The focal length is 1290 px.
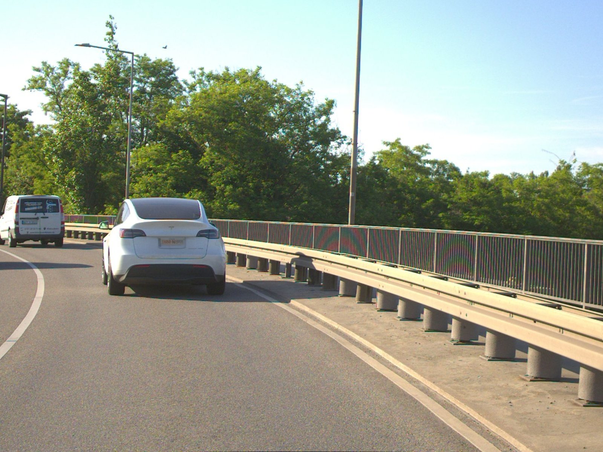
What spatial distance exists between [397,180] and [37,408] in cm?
5865

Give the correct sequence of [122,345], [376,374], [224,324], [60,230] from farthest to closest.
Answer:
[60,230] > [224,324] > [122,345] > [376,374]

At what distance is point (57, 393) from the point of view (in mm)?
10374

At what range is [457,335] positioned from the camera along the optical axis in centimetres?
1406

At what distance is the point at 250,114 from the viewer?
2408 inches

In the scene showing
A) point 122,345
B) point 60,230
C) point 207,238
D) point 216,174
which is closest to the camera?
point 122,345

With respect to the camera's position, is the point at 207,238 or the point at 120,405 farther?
the point at 207,238

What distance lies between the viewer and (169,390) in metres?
10.4

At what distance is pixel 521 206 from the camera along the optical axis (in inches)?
2533

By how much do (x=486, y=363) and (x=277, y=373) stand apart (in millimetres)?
1877

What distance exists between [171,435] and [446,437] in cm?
179

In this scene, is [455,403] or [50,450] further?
[455,403]

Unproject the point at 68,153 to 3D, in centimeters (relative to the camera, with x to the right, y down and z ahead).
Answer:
(-1199, -372, 6623)

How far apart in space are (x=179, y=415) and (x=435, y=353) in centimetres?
389

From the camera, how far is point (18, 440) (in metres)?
8.29

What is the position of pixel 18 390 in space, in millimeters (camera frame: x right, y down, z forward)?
(-2286, 1318, 10431)

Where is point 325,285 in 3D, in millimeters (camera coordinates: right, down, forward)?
(404, 1010, 22161)

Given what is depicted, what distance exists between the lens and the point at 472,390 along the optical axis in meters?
10.2

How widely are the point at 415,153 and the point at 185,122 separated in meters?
20.1

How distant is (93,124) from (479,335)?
54252 millimetres

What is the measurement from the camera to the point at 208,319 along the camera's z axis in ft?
54.9

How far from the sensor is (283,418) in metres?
9.20

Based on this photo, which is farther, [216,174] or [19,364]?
[216,174]
